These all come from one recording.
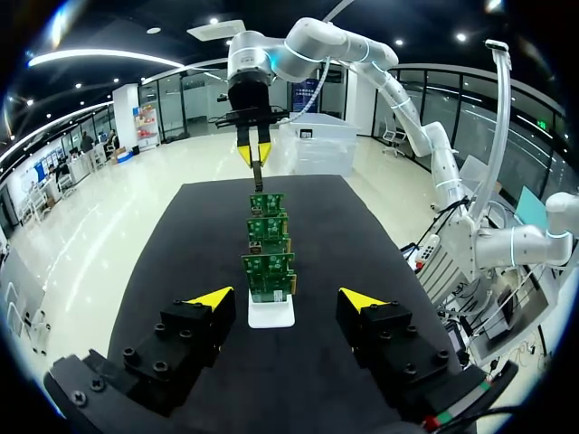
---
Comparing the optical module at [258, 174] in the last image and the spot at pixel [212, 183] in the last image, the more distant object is the spot at pixel [212, 183] in the last image.
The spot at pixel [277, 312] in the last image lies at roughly 30.8 cm from the camera.
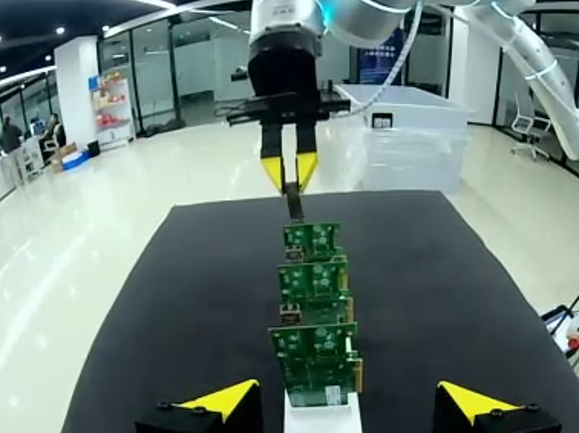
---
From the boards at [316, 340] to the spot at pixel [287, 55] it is 25.9 cm.
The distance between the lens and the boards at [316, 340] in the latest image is 22.6 cm.
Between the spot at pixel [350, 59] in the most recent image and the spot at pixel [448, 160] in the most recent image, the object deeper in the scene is the spot at pixel [350, 59] in the most recent image.
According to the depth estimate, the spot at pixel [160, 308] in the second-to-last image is 28.5 cm from the camera.
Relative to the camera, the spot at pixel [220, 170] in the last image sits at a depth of 350.3 cm.
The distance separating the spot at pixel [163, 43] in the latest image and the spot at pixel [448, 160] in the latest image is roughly 526.9 cm.
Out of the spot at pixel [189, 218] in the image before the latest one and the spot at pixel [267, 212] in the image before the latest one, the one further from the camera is the spot at pixel [189, 218] in the image before the latest one.
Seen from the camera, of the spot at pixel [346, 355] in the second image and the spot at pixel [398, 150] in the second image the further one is the spot at pixel [398, 150] in the second image.
